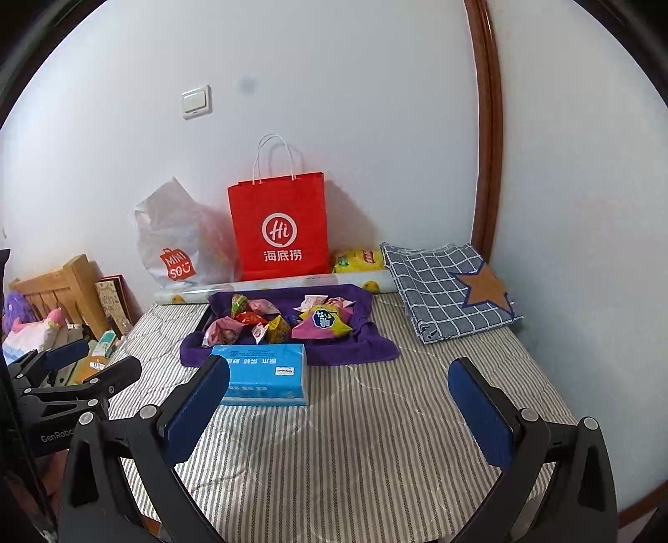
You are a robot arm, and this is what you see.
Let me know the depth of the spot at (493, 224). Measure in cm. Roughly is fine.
65 cm.
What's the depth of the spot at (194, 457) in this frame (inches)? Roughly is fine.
10 in.
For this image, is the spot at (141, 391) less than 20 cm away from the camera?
No.
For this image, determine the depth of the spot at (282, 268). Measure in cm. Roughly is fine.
63 cm.
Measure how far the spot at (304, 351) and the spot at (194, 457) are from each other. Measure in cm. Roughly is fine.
24 cm.
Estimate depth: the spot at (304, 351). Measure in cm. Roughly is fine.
38 cm.
